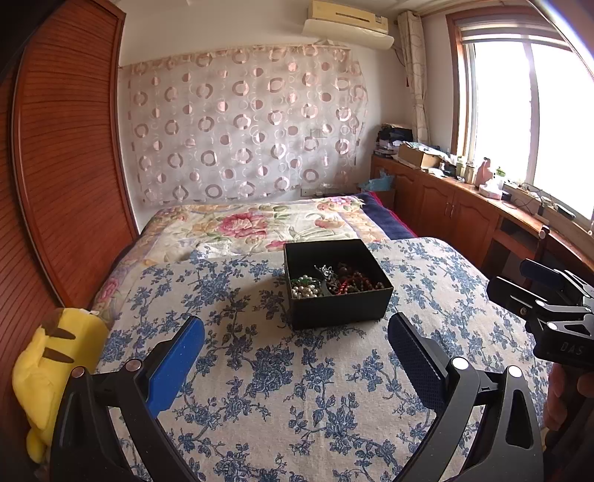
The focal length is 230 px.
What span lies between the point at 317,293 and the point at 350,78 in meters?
2.241

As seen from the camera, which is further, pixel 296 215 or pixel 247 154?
pixel 247 154

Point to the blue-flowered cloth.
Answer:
[282,389]

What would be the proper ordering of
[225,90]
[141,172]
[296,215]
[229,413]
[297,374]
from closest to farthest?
[229,413]
[297,374]
[296,215]
[225,90]
[141,172]

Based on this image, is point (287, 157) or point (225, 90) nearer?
point (225, 90)

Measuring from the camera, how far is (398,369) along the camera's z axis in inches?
8.80

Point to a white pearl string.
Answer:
[305, 288]

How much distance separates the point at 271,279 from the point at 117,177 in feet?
3.777

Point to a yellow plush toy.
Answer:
(48, 371)

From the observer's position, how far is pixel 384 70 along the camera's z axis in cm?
165.5

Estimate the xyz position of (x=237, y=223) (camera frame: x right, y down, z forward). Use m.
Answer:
(-0.331, -0.163, 1.233)

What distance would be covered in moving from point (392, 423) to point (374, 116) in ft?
8.001

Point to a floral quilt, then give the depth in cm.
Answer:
(252, 223), 122.4 cm

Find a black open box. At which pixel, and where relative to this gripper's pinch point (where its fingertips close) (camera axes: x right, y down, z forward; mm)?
(335,310), offset (47, 35, 137)

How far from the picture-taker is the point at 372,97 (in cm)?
181.2

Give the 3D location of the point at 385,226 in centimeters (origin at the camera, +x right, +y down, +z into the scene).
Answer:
(49.3, -14.4, 119.2)

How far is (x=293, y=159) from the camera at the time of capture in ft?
6.644

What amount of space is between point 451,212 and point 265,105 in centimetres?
173.5

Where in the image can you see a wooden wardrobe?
[63,167]

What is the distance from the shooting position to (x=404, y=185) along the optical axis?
1.758 m

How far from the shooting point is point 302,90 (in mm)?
1680

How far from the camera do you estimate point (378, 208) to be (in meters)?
1.371

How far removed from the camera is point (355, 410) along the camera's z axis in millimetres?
186
